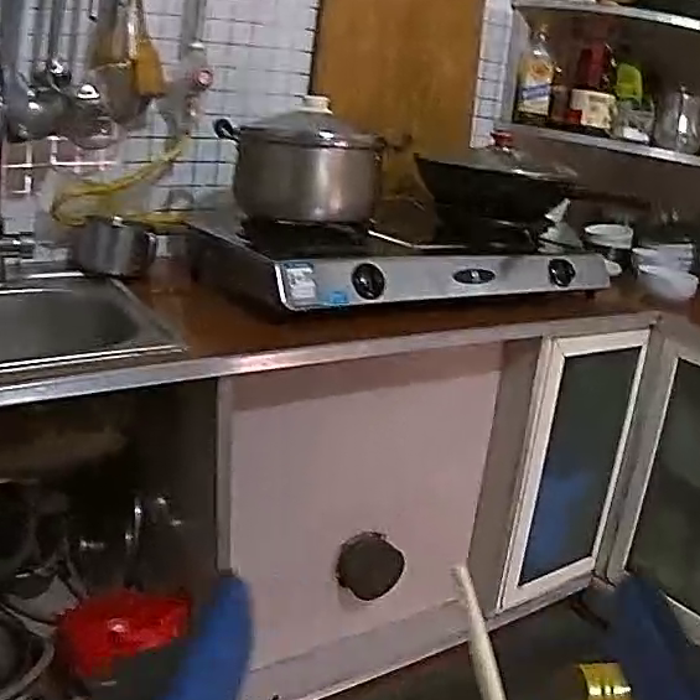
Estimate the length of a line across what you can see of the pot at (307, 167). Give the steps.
True size ≈ 24.9 cm
Opposite edges: (233, 188), (384, 146)
Size in pixels = √((384 - 233)² + (188 - 146)²) = 157 px
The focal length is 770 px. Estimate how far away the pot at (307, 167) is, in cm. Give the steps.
Depth = focal length × true size / size in pixels = 770 × 24.9 / 157 = 122.1 cm
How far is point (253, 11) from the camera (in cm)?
133.6
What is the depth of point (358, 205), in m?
1.193
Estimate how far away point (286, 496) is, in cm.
112.5
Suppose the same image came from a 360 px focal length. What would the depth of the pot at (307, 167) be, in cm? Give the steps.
Depth = focal length × true size / size in pixels = 360 × 24.9 / 157 = 57.1 cm
